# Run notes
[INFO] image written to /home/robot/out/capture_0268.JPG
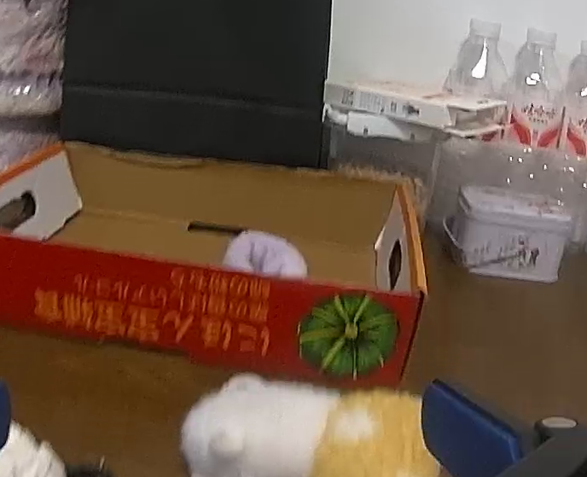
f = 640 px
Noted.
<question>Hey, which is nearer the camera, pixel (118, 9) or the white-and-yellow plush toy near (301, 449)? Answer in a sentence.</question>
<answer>The white-and-yellow plush toy near (301, 449) is nearer the lens.</answer>
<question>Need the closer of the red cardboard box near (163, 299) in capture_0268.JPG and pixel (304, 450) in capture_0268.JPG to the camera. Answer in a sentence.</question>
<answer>Pixel (304, 450) in capture_0268.JPG is the nearer one.</answer>
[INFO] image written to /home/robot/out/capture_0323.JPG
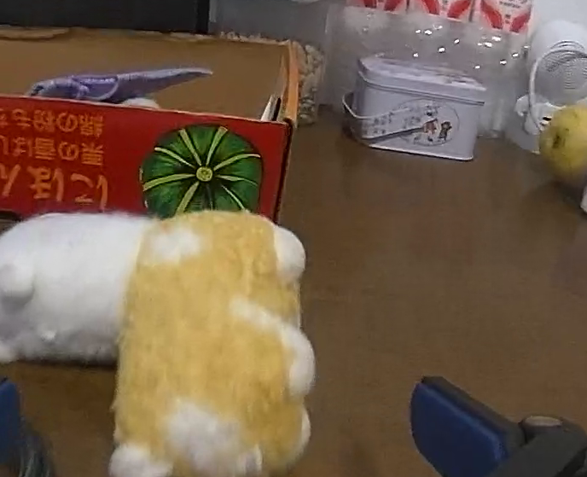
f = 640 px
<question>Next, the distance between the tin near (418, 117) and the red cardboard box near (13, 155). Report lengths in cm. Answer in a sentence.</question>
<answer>It comes to 31.9 cm.</answer>
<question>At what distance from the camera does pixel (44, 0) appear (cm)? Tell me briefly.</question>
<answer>Around 47.0 cm.</answer>
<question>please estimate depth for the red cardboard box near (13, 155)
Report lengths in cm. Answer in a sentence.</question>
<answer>I'd say 28.8 cm.</answer>
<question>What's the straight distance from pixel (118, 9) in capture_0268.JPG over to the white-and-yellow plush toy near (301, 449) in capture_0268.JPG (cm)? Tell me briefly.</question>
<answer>Around 44.2 cm.</answer>
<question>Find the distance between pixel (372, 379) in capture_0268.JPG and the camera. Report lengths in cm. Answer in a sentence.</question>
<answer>The depth is 37.4 cm.</answer>
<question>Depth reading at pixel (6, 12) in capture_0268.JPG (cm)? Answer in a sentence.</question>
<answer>It's about 53.2 cm away.</answer>
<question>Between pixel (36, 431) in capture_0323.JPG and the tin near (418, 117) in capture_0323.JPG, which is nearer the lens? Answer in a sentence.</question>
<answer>Pixel (36, 431) in capture_0323.JPG sits closer.</answer>
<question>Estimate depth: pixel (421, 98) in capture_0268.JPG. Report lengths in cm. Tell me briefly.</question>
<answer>Approximately 52.2 cm.</answer>
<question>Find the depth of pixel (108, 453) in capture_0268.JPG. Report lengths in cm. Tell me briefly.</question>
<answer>Around 29.8 cm.</answer>
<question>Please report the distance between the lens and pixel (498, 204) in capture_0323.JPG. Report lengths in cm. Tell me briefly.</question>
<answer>43.0 cm or so.</answer>
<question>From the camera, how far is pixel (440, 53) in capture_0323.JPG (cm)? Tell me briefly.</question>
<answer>Around 55.7 cm.</answer>
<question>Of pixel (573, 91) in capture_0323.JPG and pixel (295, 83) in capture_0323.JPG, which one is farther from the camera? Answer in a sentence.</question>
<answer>Pixel (573, 91) in capture_0323.JPG, it's more distant.</answer>
